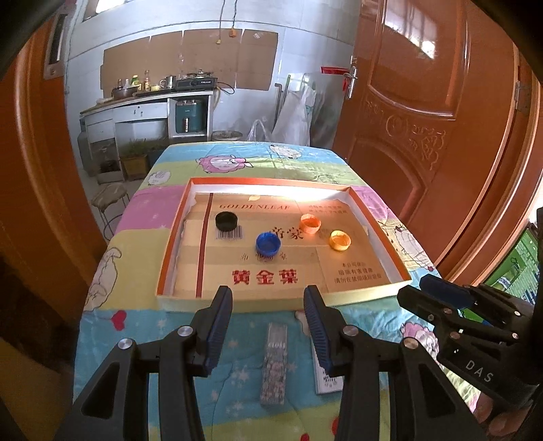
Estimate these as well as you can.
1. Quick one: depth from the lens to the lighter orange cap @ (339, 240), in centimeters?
28.4 centimeters
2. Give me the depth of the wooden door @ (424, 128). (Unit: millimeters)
472 millimeters
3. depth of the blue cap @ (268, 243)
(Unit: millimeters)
260 millimeters
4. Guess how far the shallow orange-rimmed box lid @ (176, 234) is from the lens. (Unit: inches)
9.7 inches
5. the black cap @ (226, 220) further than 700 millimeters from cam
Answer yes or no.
no
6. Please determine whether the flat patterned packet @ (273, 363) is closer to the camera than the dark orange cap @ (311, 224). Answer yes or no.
yes
